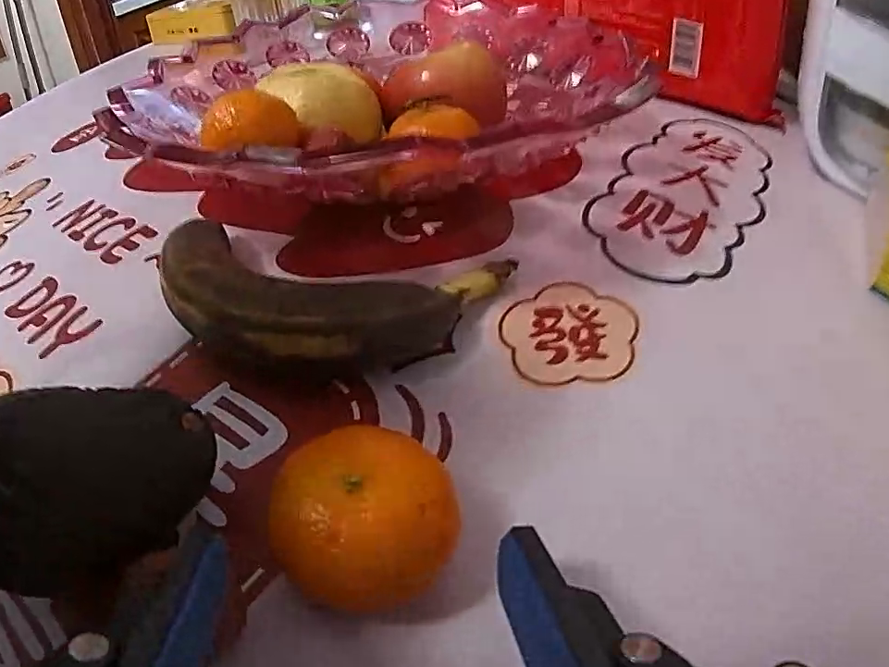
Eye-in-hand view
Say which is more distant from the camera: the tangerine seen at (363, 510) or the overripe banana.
overripe banana
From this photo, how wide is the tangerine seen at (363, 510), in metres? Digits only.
0.044
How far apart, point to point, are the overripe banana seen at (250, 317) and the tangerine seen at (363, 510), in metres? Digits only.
0.081
